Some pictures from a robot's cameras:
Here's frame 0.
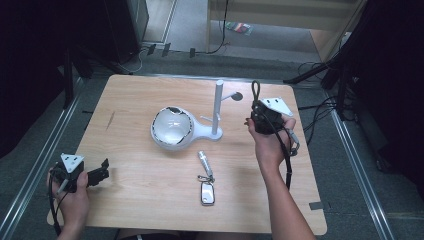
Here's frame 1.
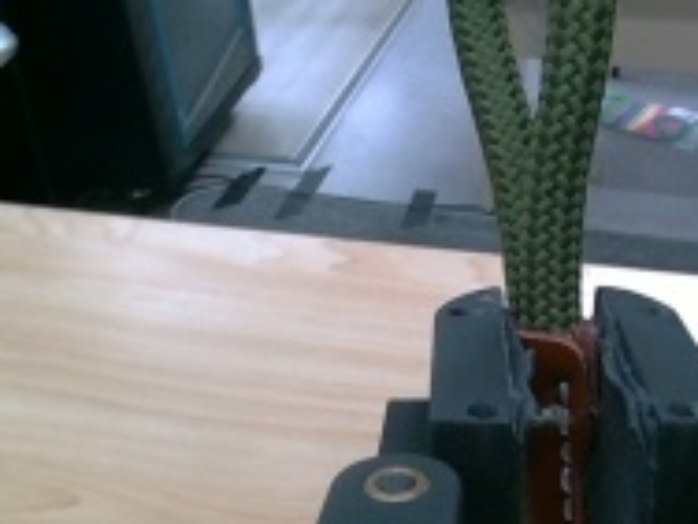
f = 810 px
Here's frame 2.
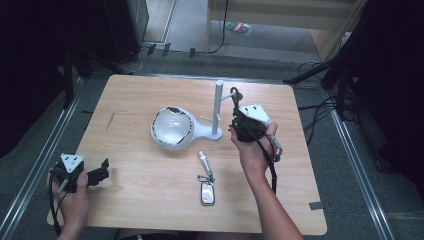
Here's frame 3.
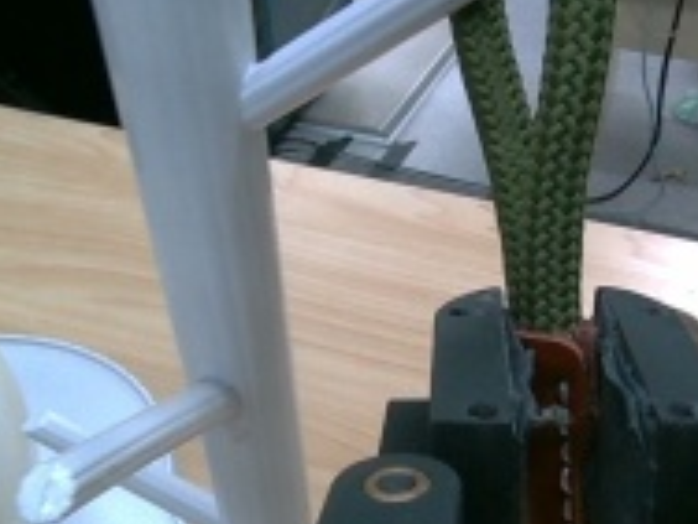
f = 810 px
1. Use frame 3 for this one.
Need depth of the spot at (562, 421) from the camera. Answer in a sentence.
That's 8.9 cm.
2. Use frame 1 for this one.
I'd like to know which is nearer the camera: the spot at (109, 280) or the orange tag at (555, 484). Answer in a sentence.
The orange tag at (555, 484) is nearer.
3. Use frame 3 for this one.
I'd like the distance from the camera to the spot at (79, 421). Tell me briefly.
Roughly 31.6 cm from the viewpoint.
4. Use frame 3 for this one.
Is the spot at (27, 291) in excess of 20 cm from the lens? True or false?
True.
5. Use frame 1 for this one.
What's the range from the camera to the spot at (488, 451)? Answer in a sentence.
I'd say 7.4 cm.
